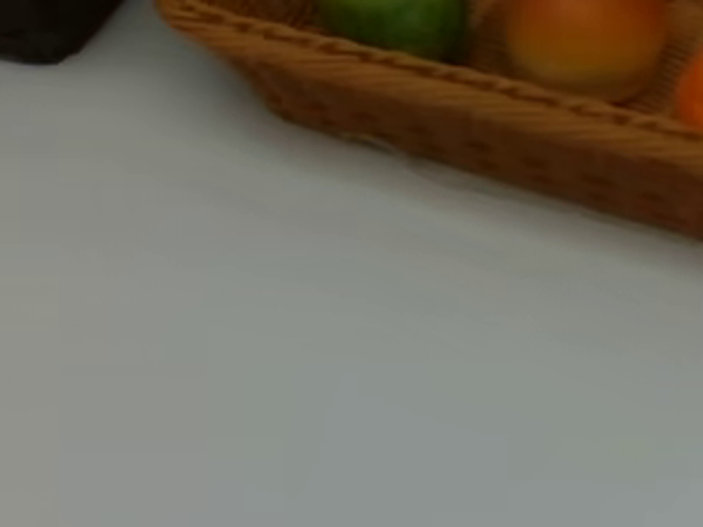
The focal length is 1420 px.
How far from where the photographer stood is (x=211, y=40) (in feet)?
1.723

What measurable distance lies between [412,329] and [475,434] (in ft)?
0.168

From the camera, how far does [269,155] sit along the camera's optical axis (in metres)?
0.566

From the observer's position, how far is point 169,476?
0.460 metres

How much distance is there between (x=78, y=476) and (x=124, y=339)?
0.058 meters

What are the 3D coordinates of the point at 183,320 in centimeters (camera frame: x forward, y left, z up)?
(50.6, 5.8, -2.0)

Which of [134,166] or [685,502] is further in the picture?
[134,166]

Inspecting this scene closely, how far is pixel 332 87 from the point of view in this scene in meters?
0.535

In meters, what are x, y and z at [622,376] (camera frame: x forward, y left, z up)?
(0.484, -0.093, -0.039)

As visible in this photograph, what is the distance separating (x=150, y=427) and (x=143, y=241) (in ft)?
0.284

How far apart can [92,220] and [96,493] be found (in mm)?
123

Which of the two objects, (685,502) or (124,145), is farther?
(124,145)

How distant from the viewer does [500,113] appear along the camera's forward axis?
494 mm

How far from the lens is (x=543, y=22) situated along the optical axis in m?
0.552

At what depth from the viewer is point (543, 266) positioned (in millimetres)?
522

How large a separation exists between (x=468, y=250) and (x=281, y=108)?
0.322ft

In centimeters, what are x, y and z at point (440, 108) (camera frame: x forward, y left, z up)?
(50.2, -3.1, 5.5)

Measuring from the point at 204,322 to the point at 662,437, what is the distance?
16.4cm

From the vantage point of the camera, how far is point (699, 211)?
1.667 feet

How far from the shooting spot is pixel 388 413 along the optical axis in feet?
1.559
